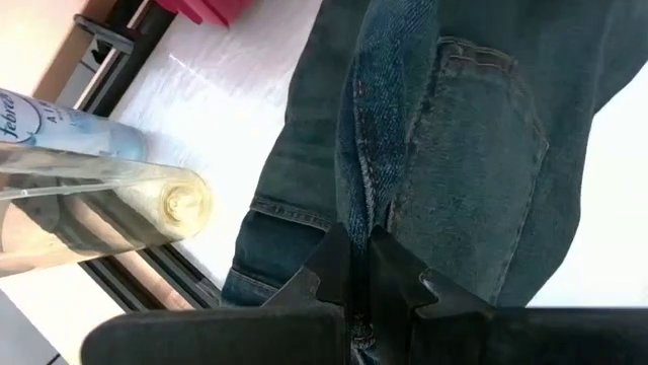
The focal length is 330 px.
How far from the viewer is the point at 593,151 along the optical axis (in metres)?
0.28

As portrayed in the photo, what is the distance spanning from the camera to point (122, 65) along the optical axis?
1.138ft

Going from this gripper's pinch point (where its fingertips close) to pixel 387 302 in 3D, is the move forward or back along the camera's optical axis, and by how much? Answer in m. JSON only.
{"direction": "back", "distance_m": 0.037}

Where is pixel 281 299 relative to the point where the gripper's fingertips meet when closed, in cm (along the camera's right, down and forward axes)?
(-1.8, 0.2, -4.9)

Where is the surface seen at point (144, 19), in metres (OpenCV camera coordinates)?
(-0.196, -0.178, 0.348)

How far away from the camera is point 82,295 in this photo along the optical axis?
0.35 m

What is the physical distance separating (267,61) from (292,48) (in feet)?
0.09

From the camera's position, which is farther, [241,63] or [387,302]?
[241,63]

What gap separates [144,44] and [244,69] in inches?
4.57

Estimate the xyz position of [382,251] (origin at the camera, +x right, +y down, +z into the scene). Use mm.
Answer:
(14, 17, 83)

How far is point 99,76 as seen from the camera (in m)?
0.35

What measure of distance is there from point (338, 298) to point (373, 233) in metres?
0.04

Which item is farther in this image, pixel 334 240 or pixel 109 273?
pixel 109 273

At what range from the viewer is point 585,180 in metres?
0.28

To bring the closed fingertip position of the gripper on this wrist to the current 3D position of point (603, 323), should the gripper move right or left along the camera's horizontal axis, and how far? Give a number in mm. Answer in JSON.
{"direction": "right", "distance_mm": 19}

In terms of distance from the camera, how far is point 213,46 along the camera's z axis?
346 mm

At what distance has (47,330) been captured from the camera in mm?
361

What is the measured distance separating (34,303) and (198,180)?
0.799ft

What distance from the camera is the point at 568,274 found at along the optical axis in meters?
0.27

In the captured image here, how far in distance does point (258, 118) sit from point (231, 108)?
32mm

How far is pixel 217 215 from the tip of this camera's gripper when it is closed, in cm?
25.5

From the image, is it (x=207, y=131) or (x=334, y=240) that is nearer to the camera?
(x=334, y=240)

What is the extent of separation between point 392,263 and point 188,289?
29.7 centimetres

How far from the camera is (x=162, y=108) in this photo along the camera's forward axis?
352mm

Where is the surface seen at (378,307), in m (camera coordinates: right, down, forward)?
(0.013, 0.030, 0.081)
